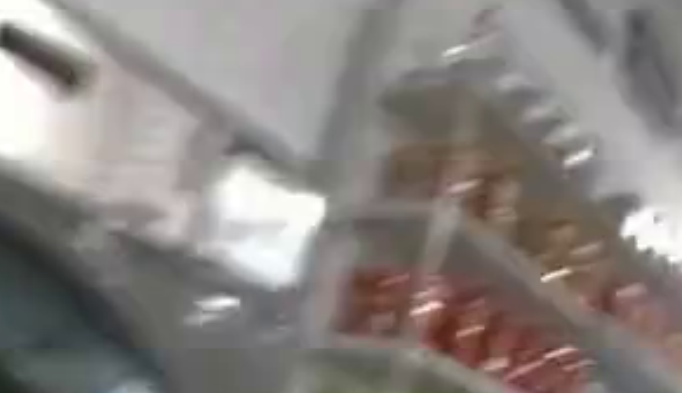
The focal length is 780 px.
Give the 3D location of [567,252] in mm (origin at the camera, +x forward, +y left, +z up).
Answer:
(2141, -630, -158)

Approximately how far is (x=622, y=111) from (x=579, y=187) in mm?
1238

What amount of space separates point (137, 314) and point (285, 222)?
157mm

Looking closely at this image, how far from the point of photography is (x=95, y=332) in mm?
511

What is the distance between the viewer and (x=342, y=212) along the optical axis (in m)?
1.865

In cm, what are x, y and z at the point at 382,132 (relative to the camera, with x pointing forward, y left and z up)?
(197.9, -10.4, 15.5)

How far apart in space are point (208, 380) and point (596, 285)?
1.861 m

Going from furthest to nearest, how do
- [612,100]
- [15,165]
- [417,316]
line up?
[612,100] > [417,316] > [15,165]

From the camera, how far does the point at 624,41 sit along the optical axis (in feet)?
10.458

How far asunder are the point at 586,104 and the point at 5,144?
8.955 feet

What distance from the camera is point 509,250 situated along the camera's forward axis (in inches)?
69.97

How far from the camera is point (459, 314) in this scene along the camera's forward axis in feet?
6.043

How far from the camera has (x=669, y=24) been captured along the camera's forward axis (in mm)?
3525

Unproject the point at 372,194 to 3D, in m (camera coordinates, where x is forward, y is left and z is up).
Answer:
(1.945, -0.080, 0.003)

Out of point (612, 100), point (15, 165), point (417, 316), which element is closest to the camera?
point (15, 165)

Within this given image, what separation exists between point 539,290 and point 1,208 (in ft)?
5.258

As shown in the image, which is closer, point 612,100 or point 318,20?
point 318,20

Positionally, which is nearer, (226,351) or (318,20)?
(226,351)

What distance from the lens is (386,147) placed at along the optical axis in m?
1.982

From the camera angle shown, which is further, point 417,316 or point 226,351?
point 417,316

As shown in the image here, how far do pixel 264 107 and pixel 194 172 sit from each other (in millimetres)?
1241

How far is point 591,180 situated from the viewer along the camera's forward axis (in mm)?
2087

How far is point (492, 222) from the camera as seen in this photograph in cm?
192.0
